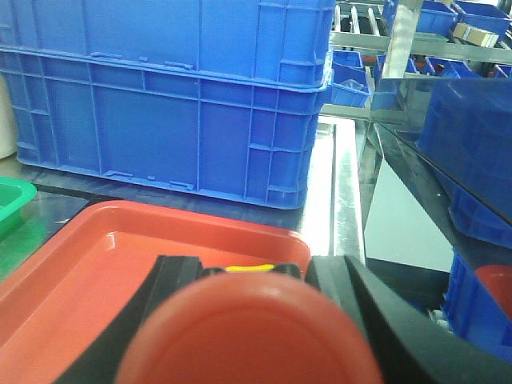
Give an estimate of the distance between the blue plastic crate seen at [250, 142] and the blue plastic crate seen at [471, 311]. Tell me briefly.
Close to 54.9 centimeters.
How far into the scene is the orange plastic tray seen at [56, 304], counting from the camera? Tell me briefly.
I'd say 35.5 centimeters.
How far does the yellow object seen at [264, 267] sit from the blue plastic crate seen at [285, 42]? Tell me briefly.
~24.4 centimeters
